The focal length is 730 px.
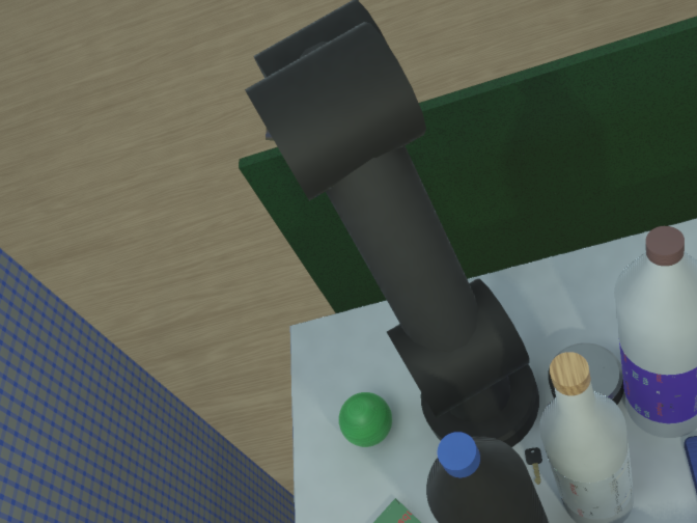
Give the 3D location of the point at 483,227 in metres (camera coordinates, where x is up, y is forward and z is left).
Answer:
(0.057, 1.219, -0.227)

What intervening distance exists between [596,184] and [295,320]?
1152mm

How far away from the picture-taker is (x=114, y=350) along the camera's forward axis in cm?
109.6

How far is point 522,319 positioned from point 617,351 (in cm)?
12.8

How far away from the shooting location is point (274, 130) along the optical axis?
577 millimetres

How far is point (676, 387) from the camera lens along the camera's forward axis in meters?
0.704

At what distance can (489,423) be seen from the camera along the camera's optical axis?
846 mm

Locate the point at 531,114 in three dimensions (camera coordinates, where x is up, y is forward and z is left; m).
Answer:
(0.209, 1.033, -0.261)

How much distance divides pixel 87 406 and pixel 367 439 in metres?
0.392

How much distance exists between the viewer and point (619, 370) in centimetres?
82.9

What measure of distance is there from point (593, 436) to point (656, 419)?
0.202 m

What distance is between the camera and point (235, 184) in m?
2.562

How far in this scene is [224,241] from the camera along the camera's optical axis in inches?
95.05

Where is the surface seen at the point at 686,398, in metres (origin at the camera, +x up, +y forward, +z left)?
(-0.139, 0.726, -0.341)

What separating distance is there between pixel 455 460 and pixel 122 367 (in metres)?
0.697

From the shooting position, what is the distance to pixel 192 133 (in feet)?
9.257

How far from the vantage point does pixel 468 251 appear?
4.154 feet
